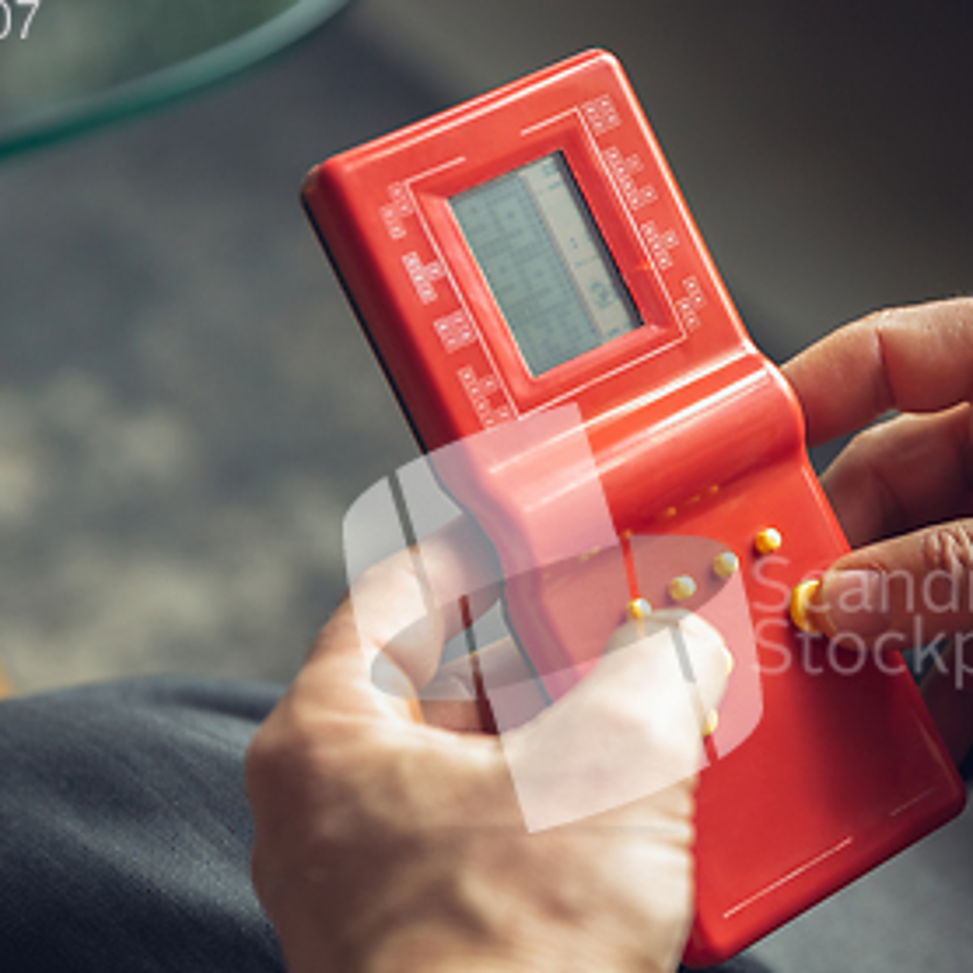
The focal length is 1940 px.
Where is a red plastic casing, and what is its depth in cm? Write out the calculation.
Location: (656, 481)
Edge pixels: (446, 117), (859, 873)
Span in the image = √((859 - 446)² + (873 - 117)²) = 861 px
Real span ≈ 17.0 cm
Depth = focal length · real span / span in the image = 1940 · 17.0 / 861 = 38.3 cm
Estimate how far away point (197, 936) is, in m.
0.357
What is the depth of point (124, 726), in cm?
39.6
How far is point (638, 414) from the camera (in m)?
0.382
